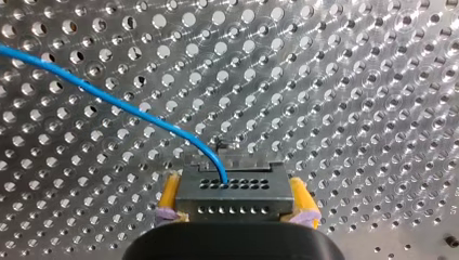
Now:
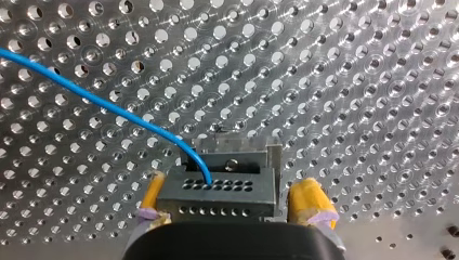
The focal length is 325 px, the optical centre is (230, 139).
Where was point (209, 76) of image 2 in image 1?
[210, 90]
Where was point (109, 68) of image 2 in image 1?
[112, 83]
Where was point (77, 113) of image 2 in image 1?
[79, 126]
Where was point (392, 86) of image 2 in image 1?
[389, 100]
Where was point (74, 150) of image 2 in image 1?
[75, 162]
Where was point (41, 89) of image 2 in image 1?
[44, 103]
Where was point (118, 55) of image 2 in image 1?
[121, 70]
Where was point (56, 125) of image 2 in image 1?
[58, 138]
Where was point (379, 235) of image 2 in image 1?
[377, 246]
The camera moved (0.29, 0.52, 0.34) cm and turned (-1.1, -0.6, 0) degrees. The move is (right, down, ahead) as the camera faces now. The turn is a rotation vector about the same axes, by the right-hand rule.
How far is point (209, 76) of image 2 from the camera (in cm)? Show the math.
Match in image 1: (210, 90)
Lens distortion: small
Corrected for the turn = (210, 90) rotated by (1.1, 0.6, 0) degrees = (213, 84)
Shift in y = 84 − 76 = 8 px, too small to triangulate
Estimated depth ≈ 23.8 cm
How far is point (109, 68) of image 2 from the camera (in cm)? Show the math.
Match in image 1: (112, 83)
Lens distortion: small
Corrected for the turn = (112, 83) rotated by (1.1, 0.6, 0) degrees = (115, 77)
Shift in y = 77 − 68 = 9 px, too small to triangulate
Estimated depth ≈ 23.2 cm
